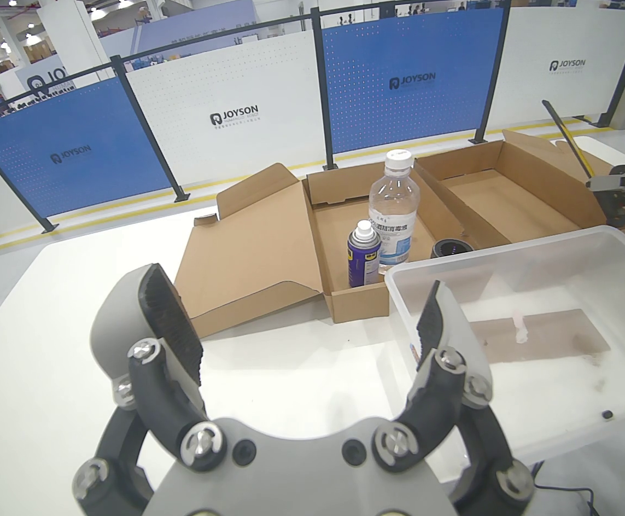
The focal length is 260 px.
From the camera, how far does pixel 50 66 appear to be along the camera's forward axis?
217.1cm

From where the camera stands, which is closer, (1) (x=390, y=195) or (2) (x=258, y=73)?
(1) (x=390, y=195)

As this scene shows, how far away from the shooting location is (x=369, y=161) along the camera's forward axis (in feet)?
8.11

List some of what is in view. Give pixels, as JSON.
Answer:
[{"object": "clear plastic bin", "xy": [555, 274]}]

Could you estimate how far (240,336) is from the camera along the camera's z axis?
1.230 ft

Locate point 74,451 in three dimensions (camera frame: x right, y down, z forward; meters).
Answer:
(-0.296, 0.239, 0.278)

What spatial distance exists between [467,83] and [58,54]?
366.6 centimetres

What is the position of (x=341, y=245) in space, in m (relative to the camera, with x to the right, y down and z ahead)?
(0.053, -0.023, 0.485)

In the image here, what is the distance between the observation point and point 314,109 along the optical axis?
222.9 cm

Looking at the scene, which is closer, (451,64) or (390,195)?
(390,195)

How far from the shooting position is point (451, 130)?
2.52 meters

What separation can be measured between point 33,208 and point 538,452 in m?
3.77

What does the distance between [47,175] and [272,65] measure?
2.26 m

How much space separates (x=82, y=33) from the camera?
6.817 ft

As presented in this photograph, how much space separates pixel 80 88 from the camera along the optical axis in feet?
6.04

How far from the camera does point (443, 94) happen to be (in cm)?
228.6

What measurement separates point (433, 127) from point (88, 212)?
3.53m

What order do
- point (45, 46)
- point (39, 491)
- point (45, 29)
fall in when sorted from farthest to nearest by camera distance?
point (45, 46) > point (45, 29) > point (39, 491)
